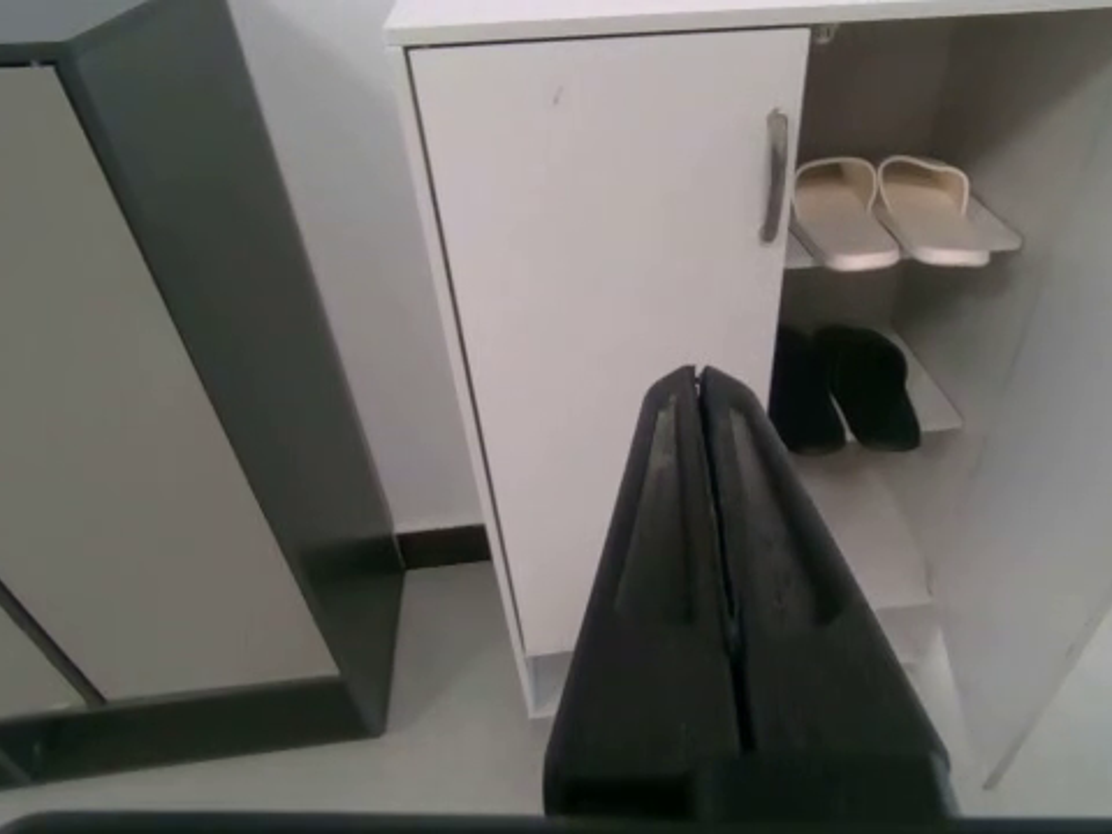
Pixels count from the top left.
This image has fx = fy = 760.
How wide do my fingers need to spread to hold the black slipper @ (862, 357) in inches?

3.1

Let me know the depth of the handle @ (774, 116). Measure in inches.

18.8

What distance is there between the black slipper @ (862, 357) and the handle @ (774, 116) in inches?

14.7

